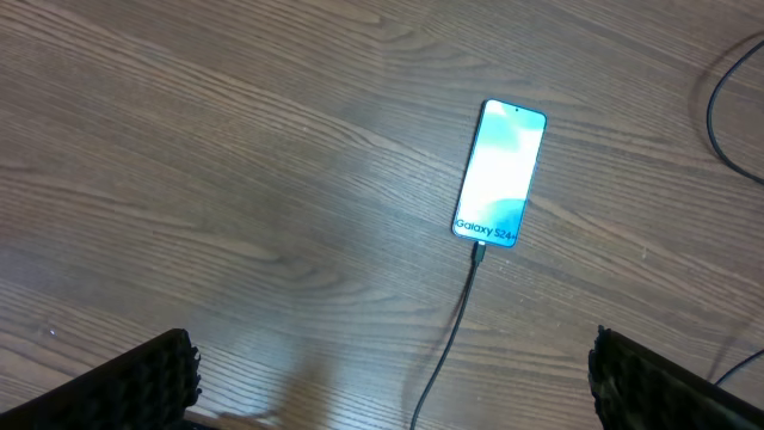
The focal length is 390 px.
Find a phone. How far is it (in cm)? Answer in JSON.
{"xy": [510, 126], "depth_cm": 43.2}
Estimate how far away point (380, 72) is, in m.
0.425
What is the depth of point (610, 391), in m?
0.087
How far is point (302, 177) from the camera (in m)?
0.422
